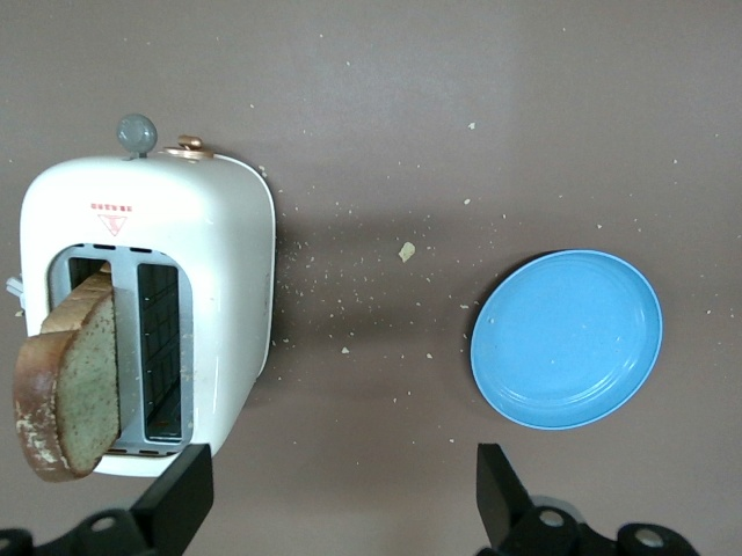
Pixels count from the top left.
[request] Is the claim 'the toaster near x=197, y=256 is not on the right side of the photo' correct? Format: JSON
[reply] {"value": "yes"}
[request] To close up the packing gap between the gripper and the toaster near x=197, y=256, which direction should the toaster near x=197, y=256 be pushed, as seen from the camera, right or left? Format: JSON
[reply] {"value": "right"}
